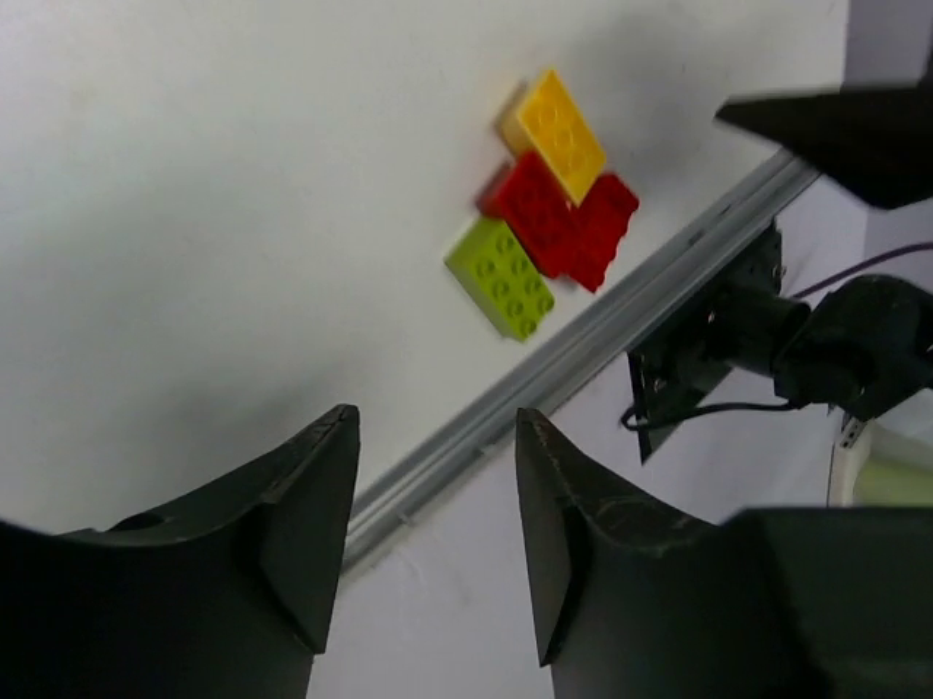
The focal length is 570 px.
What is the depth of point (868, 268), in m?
0.63
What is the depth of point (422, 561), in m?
0.34
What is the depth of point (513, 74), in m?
0.28
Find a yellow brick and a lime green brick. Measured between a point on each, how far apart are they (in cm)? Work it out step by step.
Yellow brick: pixel (545, 123), depth ≈ 27.6 cm
Lime green brick: pixel (490, 262), depth ≈ 28.1 cm
Gap in the image plane ≈ 7.2 cm
Depth gap = 28.1 − 27.6 = 0.5 cm
Total distance = √(gap in the image plane² + depth gap²) = √(7.2² + 0.5²) = 7.2 cm
